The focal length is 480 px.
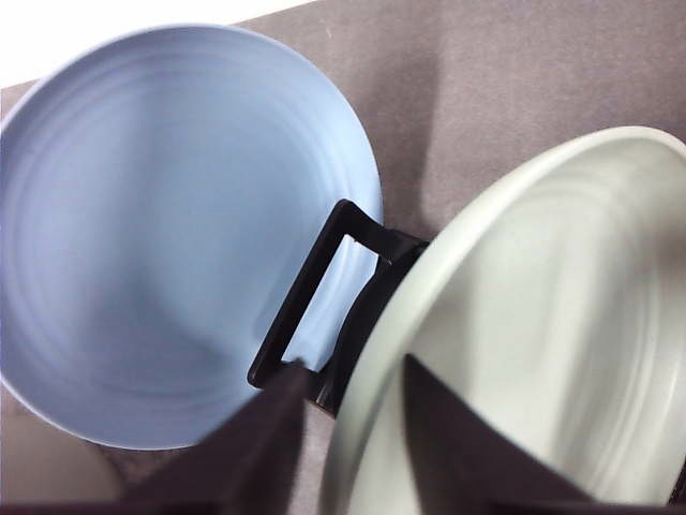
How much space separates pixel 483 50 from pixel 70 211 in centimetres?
26.5

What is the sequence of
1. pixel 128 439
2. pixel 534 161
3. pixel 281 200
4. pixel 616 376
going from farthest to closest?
pixel 281 200, pixel 128 439, pixel 616 376, pixel 534 161

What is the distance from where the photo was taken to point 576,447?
195 millimetres

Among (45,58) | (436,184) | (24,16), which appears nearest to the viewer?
(436,184)

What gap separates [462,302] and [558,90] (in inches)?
8.26

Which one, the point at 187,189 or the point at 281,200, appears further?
the point at 281,200

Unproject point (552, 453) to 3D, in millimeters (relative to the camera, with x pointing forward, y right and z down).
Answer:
(188, 77, 76)

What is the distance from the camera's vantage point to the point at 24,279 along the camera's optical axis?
0.627 feet

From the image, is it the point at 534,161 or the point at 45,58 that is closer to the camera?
the point at 534,161

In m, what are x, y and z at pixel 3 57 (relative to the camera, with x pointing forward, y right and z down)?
(0.512, -0.370, -0.211)

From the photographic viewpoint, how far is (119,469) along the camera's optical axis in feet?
1.091

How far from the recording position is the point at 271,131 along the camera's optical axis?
247 millimetres

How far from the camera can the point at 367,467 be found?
118mm

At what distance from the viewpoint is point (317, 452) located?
0.293 m

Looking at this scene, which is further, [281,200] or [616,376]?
[281,200]

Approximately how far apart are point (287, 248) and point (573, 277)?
15.4 centimetres

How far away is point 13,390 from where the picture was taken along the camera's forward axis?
191mm

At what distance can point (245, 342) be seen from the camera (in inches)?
10.87

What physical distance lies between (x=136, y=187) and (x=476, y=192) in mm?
190

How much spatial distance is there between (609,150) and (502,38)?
0.216m

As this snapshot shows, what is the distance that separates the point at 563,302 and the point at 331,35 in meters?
0.291

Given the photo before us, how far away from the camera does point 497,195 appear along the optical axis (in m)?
0.110

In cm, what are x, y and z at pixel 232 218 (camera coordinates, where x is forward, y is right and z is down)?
(25.3, -6.3, -2.0)
